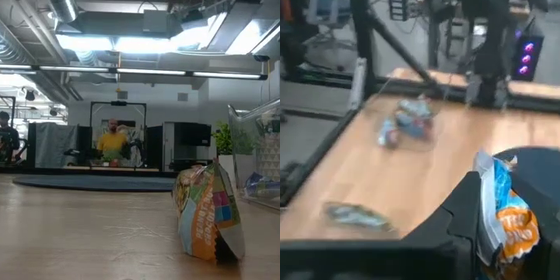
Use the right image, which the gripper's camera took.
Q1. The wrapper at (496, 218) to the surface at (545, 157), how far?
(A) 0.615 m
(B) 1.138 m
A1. (A)

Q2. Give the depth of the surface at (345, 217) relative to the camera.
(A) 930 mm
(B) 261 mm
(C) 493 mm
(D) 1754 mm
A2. (C)

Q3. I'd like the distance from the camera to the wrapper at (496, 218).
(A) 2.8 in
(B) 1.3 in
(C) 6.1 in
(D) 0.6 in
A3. (A)

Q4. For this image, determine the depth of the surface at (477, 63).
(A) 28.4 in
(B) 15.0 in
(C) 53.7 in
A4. (A)

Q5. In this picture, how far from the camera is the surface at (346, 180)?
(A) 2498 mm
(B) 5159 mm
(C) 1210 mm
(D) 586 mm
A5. (D)

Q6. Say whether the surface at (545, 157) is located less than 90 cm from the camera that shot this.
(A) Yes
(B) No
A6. (A)

